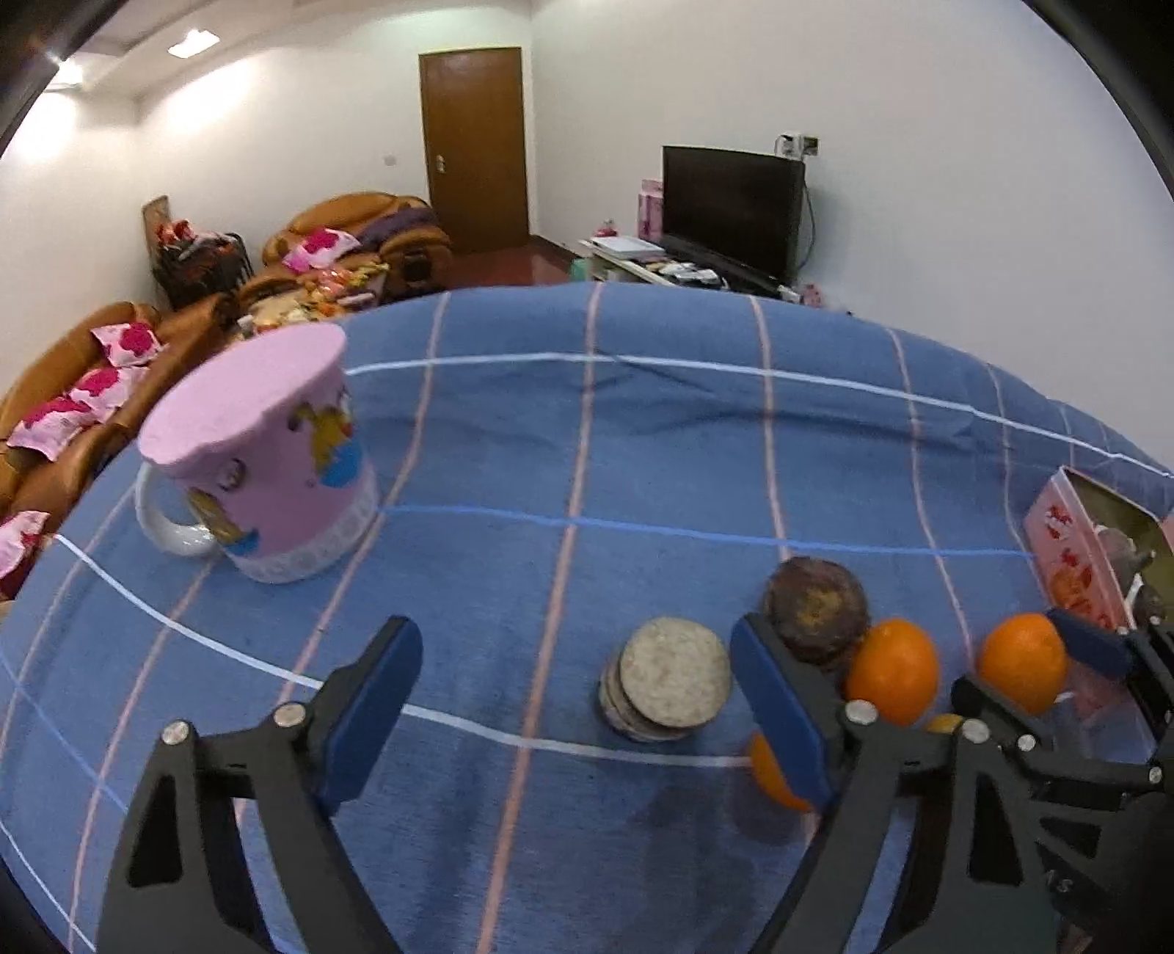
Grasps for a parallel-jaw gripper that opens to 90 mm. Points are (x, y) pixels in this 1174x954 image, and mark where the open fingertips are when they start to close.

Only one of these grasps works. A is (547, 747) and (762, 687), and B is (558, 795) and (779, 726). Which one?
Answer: A

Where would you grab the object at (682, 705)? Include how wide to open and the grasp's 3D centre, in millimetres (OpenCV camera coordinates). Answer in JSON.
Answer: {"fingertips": [[574, 668], [746, 729]], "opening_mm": 57, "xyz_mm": [26, 60, 124]}

